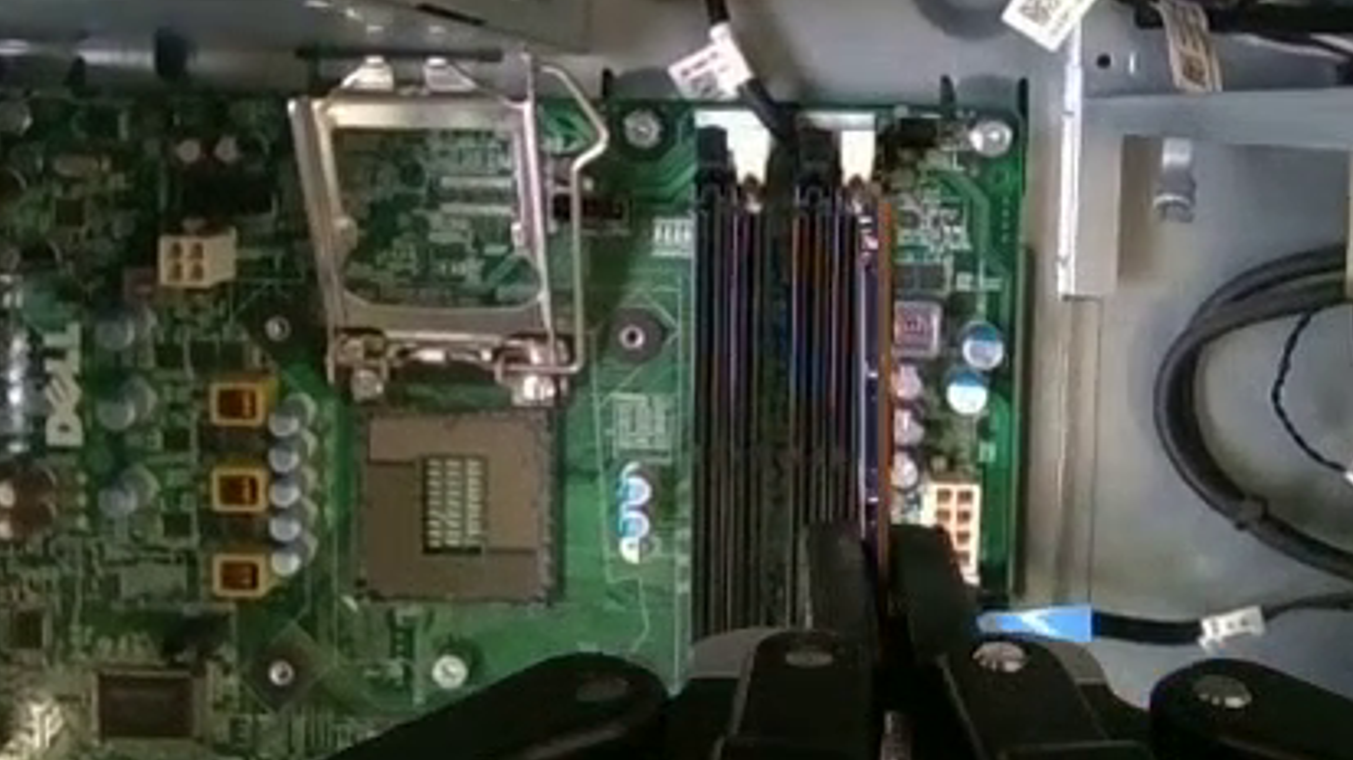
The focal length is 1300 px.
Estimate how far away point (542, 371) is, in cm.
27.0
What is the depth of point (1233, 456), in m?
0.290
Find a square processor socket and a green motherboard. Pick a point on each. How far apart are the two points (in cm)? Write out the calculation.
Square processor socket: pixel (453, 515), depth: about 27.5 cm
Green motherboard: pixel (244, 565), depth: about 26.9 cm
Gap across the image: about 4.4 cm
Depth gap = 27.5 - 26.9 = 0.6 cm
Straight-line distance = sqrt(gap across the image^2 + depth gap^2) = sqrt(4.4^2 + 0.6^2) = 4.4 cm
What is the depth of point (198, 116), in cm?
26.9
